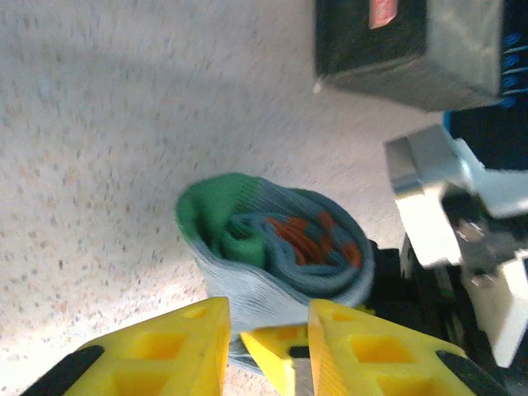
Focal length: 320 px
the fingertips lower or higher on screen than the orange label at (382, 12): lower
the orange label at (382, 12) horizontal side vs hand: right
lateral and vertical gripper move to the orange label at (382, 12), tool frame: right: 0.10 meters, up: 0.09 meters
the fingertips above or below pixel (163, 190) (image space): below
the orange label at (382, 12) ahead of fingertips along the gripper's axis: 0.25 meters
